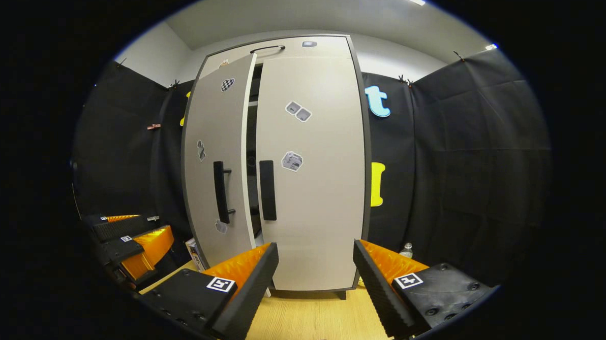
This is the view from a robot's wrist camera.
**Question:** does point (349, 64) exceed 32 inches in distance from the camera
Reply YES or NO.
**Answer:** NO

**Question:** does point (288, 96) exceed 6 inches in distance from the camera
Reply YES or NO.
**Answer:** YES

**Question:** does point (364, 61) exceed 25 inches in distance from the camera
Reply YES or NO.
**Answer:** YES

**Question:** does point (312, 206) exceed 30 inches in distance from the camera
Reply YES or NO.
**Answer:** NO

